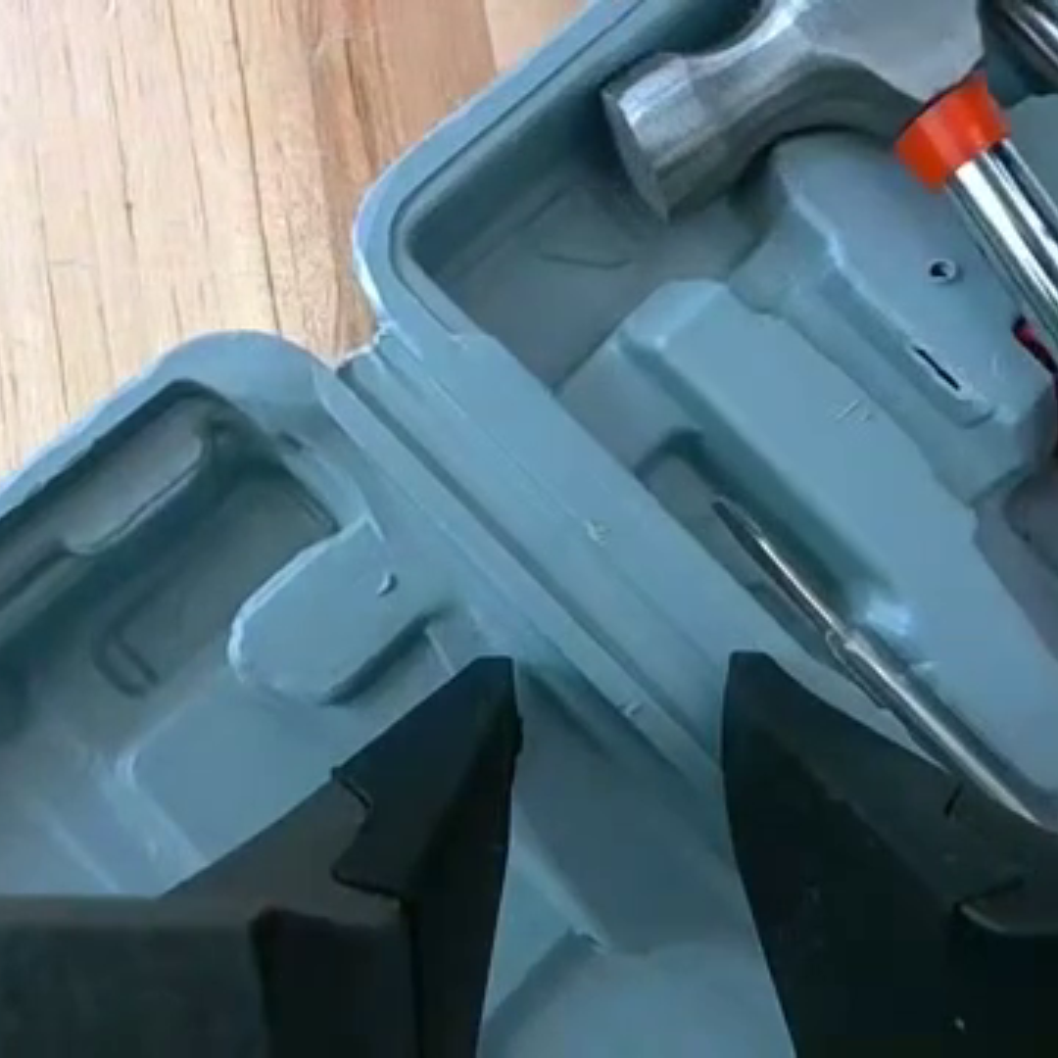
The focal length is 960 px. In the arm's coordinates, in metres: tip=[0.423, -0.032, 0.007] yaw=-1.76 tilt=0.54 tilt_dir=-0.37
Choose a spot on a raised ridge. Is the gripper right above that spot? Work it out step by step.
Raised ridge: pixel (589, 574)
Going straight down, the gripper lands at: (613, 705)
Offset right in the picture ≈ -0.004 m
Offset up in the picture ≈ 0.015 m
Picture right, in the arm's axes = (cos(yaw), sin(yaw)) = (cos(-1.76), sin(-1.76)) = (-0.188, -0.982)
Picture up, in the arm's axes = (-sin(yaw), cos(yaw)) = (0.982, -0.188)
Move = offset right × picture right + offset up × picture up = -0.004 × (-0.188, -0.982) + 0.015 × (0.982, -0.188) = (0.015, 0.001) m
New position = tip + move = (0.423, -0.032) + (0.015, 0.001) = (0.438, -0.031) m
Distance to move = √(0.015² + 0.001²) = 0.015 m
Lined up (within 0.02 m)? 0.015 < 0.02, so yes
